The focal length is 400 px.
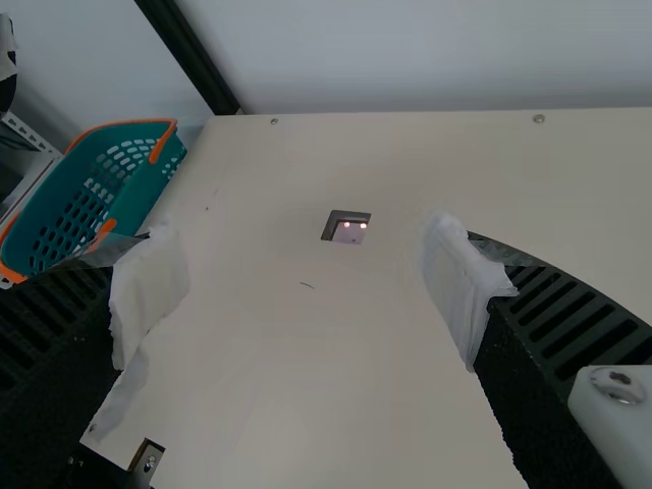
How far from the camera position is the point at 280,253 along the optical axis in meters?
0.574

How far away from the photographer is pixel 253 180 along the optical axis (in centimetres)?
67.2

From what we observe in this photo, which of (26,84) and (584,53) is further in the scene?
(26,84)

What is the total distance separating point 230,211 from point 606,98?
573 millimetres

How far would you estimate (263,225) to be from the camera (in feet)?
2.006

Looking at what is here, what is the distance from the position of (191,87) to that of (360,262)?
57.9 cm

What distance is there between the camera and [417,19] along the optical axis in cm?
55.4

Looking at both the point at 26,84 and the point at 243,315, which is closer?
the point at 243,315

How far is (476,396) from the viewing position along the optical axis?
394 mm

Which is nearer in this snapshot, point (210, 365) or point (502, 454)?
point (502, 454)

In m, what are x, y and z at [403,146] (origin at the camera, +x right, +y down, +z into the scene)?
(0.115, -0.146, 0.597)

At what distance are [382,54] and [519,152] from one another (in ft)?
0.852

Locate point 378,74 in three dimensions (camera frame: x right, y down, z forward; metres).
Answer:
(0.084, -0.276, 0.651)

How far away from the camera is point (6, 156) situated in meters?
1.152

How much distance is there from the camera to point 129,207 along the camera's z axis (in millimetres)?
676

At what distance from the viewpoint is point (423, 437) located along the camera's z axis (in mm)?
393

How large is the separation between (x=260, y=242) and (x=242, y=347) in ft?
0.518

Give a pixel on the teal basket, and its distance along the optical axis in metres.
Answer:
(153, 194), 0.722 metres
